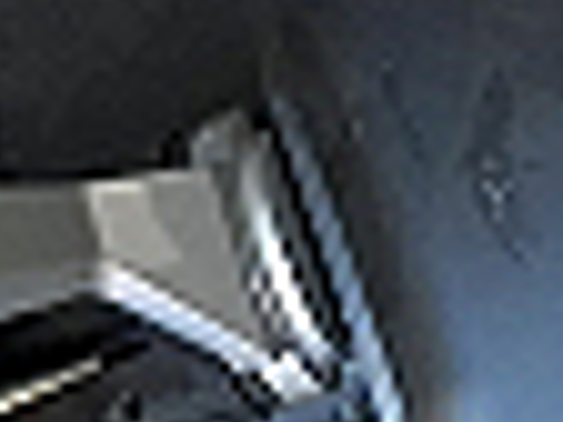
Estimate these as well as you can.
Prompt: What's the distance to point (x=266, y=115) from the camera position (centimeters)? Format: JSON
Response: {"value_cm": 38.5}

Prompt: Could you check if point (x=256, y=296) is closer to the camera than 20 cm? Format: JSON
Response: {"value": false}

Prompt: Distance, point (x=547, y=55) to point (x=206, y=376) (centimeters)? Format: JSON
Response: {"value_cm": 20.9}

